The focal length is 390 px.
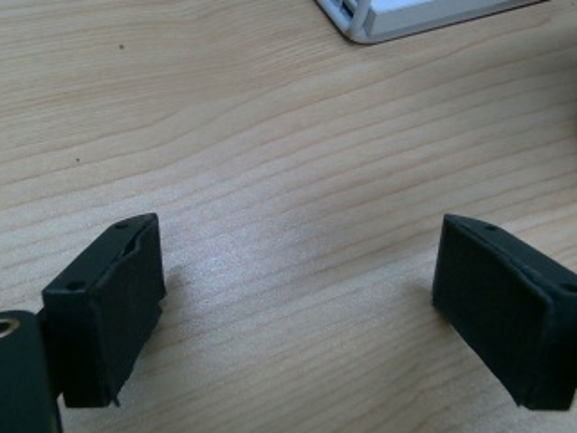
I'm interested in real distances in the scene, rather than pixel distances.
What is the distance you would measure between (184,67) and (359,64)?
0.218ft

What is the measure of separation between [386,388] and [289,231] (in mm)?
47

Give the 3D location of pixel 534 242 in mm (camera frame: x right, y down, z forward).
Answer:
(71, 8, 118)

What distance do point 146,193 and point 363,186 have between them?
67 mm

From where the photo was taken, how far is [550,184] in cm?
12.8

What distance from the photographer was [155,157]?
0.408 ft

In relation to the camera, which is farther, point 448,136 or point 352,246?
point 448,136

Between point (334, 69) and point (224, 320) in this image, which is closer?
point (224, 320)

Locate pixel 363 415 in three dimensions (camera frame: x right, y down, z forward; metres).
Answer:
(0.017, 0.046, 0.092)

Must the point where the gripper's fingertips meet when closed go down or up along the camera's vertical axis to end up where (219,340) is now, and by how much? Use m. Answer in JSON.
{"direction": "down", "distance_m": 0.024}

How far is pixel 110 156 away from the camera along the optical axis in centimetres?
12.3

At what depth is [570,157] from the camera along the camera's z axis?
0.13 metres

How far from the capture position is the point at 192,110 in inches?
5.31

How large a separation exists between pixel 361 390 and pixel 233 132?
0.284 feet

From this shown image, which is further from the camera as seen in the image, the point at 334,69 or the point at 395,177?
the point at 334,69

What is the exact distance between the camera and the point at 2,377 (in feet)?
0.16

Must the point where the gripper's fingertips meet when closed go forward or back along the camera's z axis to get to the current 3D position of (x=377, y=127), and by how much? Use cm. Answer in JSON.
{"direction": "forward", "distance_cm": 2.2}

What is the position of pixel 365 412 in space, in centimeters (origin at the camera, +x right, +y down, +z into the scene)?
(1.8, 4.5, 9.2)

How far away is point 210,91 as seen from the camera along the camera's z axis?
14.0 cm

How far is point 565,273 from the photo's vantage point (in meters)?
0.07

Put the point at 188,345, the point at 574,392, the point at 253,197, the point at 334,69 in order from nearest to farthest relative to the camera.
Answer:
the point at 574,392
the point at 188,345
the point at 253,197
the point at 334,69

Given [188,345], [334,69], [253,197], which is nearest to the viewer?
[188,345]

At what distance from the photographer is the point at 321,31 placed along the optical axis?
15.9 centimetres

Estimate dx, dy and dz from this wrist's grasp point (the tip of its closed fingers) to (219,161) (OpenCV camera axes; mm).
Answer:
(-24, -25, 11)

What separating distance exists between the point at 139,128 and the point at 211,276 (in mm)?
60

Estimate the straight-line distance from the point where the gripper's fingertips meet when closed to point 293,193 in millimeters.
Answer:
16
